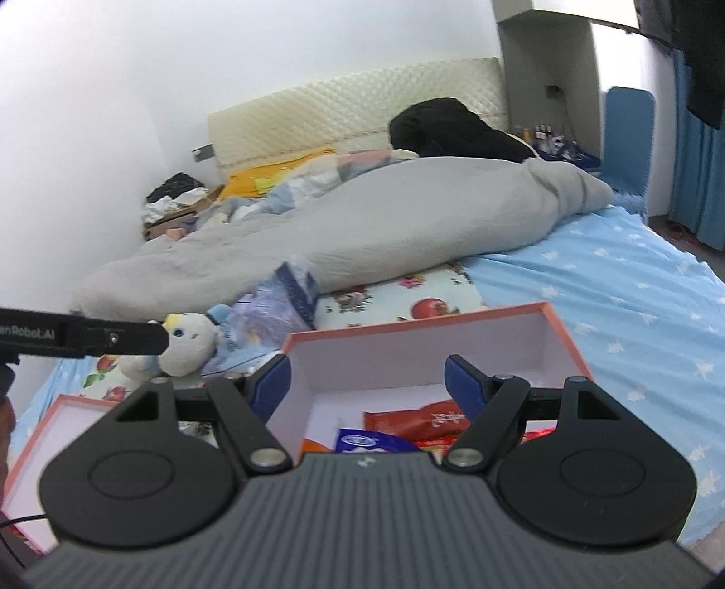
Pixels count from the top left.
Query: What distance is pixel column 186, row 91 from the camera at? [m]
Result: approximately 1.700 meters
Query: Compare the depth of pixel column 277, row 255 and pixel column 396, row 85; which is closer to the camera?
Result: pixel column 277, row 255
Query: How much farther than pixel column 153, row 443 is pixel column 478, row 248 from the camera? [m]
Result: approximately 0.633 meters
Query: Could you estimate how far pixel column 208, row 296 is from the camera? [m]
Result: approximately 0.678 meters
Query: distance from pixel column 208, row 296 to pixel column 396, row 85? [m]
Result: approximately 1.574 meters
